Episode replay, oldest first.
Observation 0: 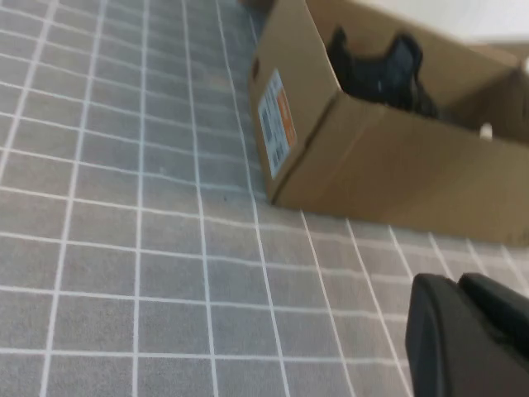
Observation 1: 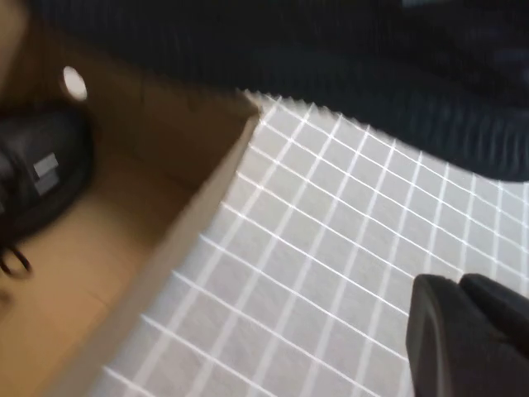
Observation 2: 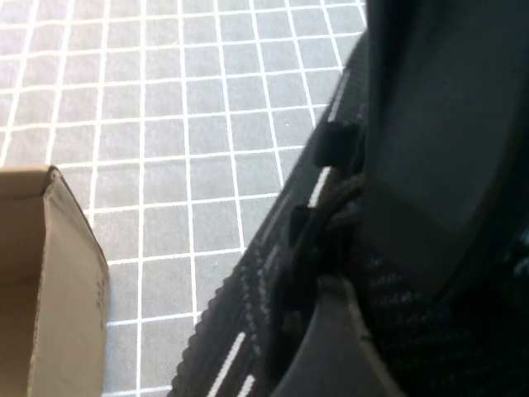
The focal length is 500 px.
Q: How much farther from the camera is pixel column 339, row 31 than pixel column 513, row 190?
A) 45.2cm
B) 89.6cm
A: A
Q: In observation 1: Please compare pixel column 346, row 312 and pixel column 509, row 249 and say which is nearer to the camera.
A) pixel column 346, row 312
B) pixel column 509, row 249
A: A
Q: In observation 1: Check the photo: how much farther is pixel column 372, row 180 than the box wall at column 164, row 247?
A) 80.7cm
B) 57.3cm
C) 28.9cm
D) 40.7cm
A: C
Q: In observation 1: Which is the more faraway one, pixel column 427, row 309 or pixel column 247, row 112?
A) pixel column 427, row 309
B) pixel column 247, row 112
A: B
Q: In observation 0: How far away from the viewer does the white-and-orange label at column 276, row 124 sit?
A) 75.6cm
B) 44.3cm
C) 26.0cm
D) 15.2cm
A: B
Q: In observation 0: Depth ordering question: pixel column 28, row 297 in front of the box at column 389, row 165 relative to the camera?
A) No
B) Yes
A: B
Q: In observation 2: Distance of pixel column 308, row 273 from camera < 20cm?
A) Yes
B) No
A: A
